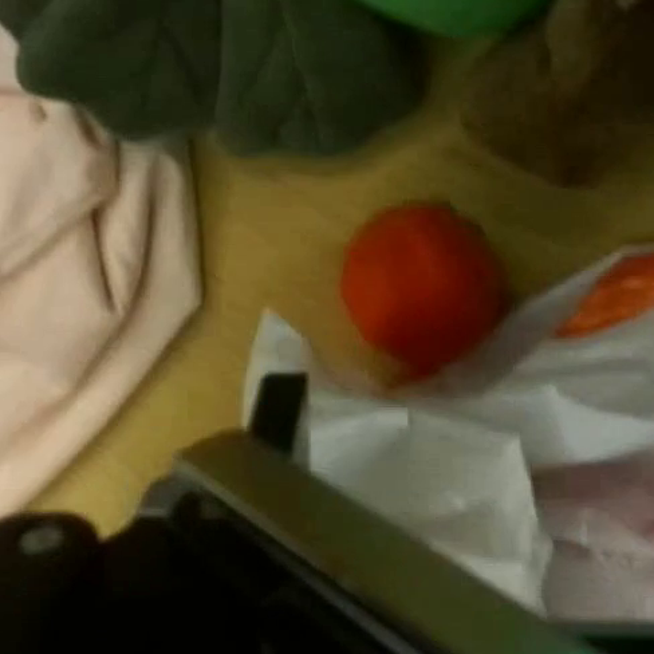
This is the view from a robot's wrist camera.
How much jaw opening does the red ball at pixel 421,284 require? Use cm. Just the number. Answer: 4.5
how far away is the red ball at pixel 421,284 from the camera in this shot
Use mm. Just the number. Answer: 270
